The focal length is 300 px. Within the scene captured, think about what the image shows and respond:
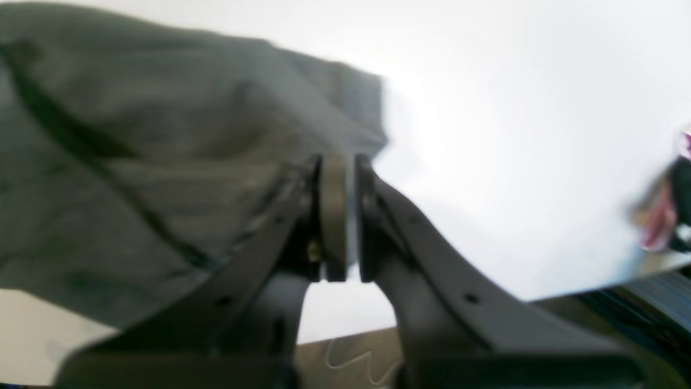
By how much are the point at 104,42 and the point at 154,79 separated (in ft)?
0.072

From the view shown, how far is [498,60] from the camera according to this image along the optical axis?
0.199 metres

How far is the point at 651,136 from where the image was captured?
0.269 meters

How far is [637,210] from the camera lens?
1.001ft

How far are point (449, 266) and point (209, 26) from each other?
0.485 ft

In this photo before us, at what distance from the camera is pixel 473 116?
208 millimetres

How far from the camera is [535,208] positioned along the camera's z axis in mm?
260

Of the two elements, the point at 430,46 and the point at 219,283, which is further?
the point at 430,46

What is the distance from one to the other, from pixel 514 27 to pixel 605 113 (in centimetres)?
12.1

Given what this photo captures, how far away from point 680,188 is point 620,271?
10.8 centimetres

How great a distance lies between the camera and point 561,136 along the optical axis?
23.9 centimetres

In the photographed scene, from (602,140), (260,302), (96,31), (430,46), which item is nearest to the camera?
(260,302)

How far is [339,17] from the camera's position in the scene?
0.161 m

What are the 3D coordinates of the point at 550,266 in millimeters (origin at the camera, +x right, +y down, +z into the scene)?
(204, 72, 300)

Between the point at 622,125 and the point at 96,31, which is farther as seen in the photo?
the point at 622,125

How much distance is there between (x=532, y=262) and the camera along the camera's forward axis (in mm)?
288

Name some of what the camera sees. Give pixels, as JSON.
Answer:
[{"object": "cloth", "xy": [127, 152]}]

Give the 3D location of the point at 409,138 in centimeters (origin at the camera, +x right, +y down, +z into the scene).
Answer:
(4.2, -3.7, 19.9)
